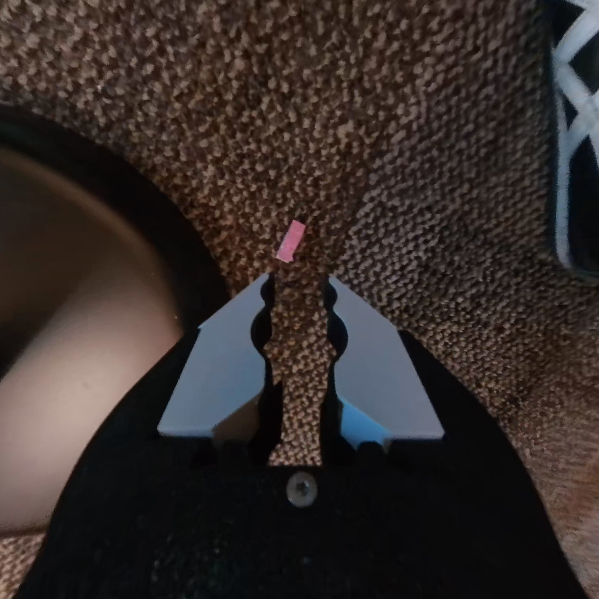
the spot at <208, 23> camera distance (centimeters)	12.8
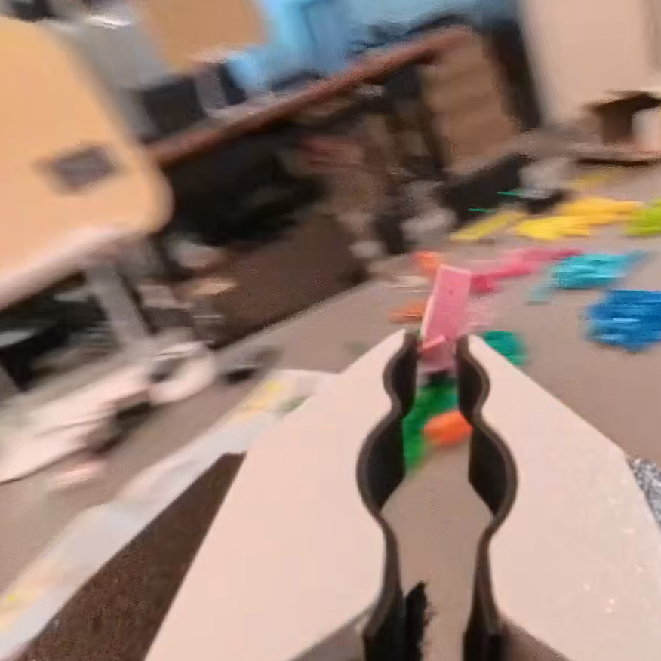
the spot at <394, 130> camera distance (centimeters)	398.6
